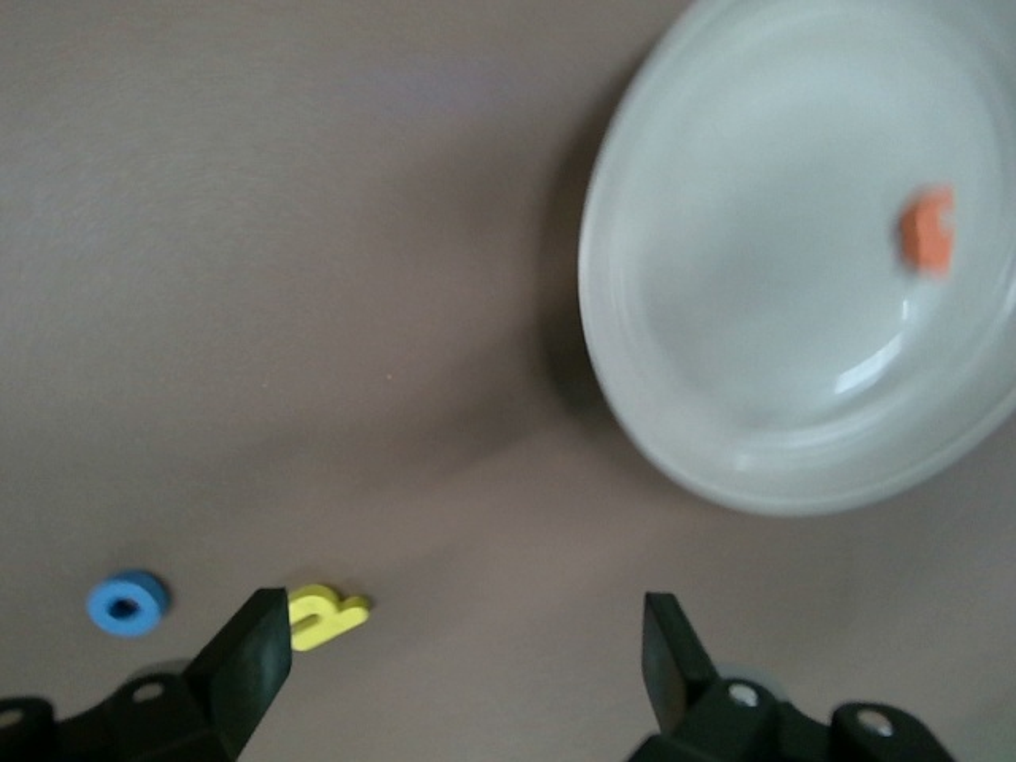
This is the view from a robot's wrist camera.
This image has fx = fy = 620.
Suppose you trimmed away the right half of the picture. Would most of the orange letter remain? -> no
If this image were projected onto a see-through screen, is the orange letter on the left or right for viewers behind the screen? -> left
